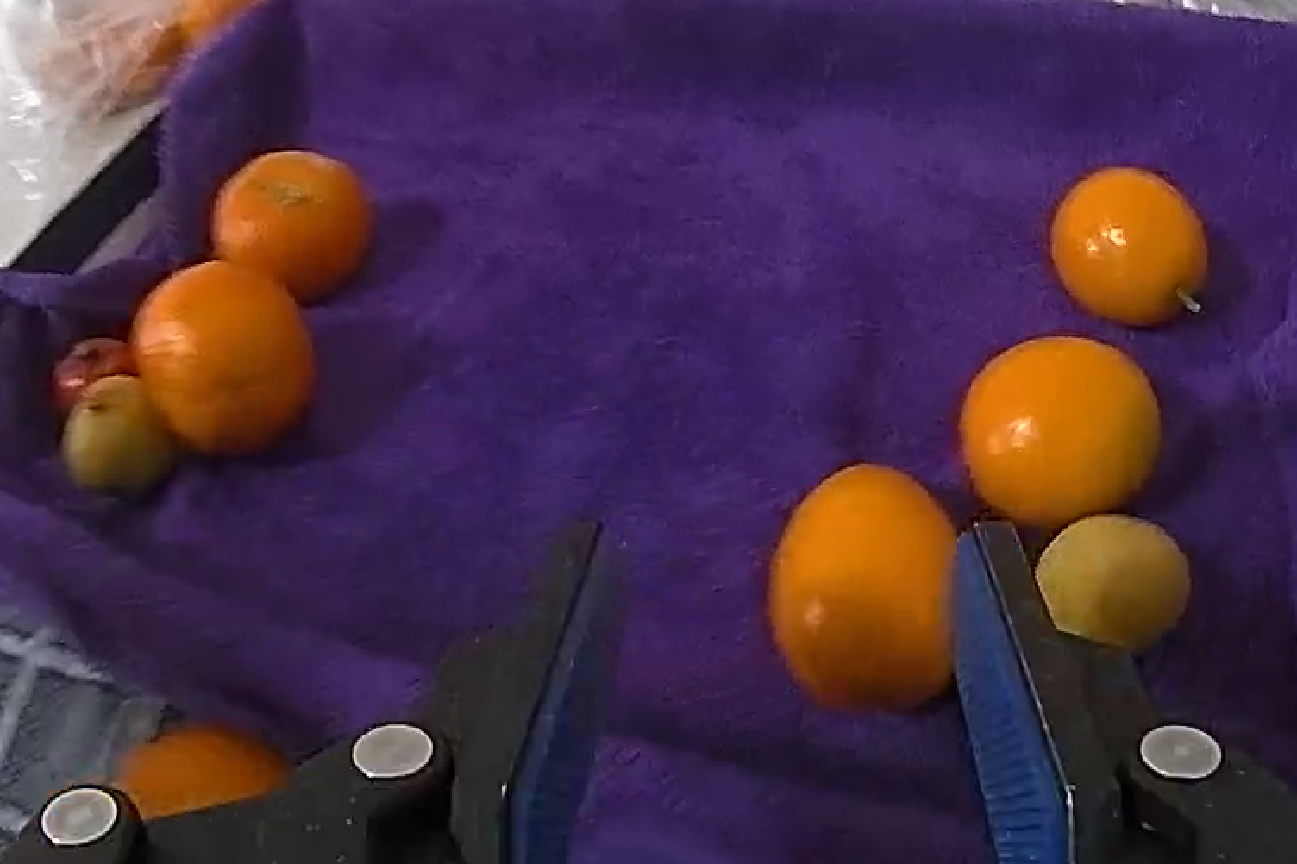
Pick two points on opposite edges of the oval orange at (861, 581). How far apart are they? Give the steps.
Actual size ≈ 3.8 cm
Opposite edges: (856, 710), (866, 465)
Size in the image = √((866 − 856)² + (710 − 465)²) = 245 px
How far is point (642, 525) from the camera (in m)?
0.192
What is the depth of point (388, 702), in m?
0.135
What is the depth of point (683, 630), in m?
0.175
